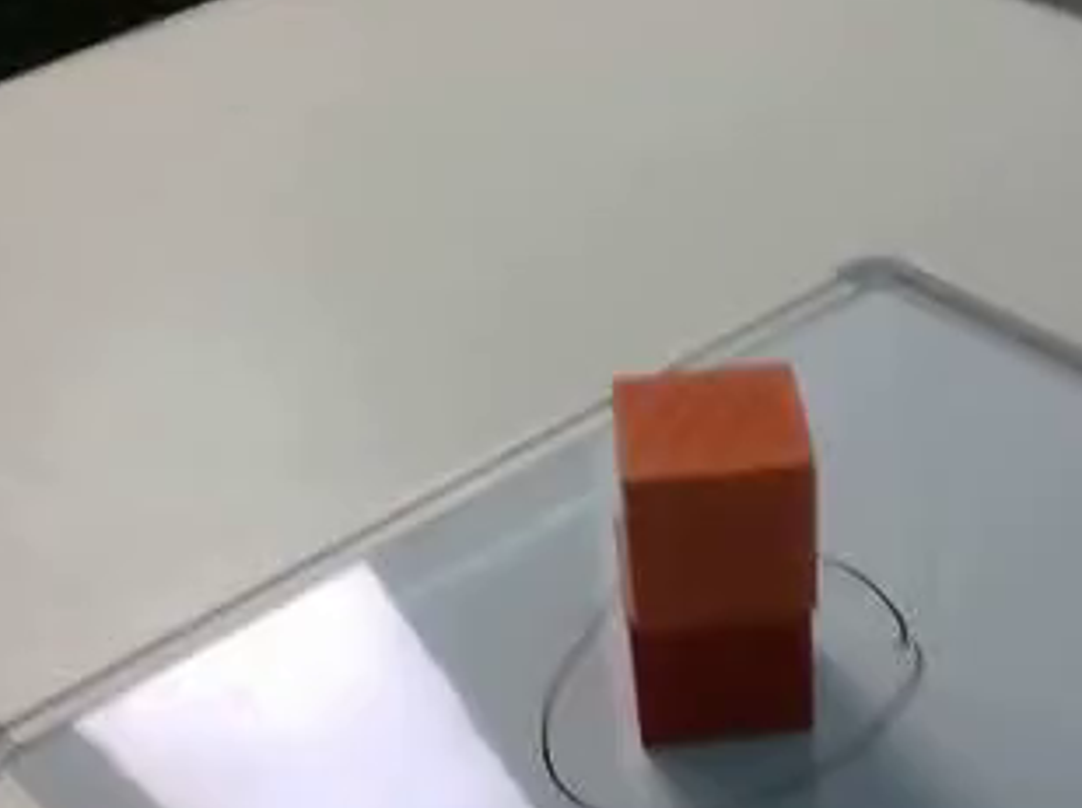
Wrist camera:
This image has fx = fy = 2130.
Give me a length estimate for the orange cube seen at [716, 442]. (Unit: inches) 2.7
Estimate depth: the orange cube seen at [716, 442]. (Unit: inches) 21.5
I'm about to grab the orange cube seen at [716, 442]. How wide is it, in inches? 1.9
